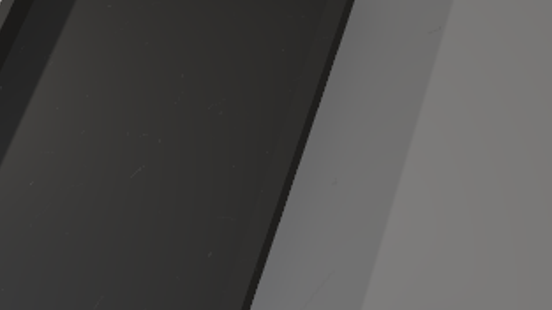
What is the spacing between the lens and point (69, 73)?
210 millimetres

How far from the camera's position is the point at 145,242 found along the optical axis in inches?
7.44

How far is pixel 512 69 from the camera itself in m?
0.179

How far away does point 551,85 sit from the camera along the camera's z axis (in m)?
0.176

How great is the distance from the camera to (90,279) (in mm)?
190

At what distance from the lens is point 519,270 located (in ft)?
0.547

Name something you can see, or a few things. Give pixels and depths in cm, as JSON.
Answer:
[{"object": "tray", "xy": [106, 171], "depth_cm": 19.8}]

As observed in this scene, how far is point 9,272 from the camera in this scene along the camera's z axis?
197 millimetres
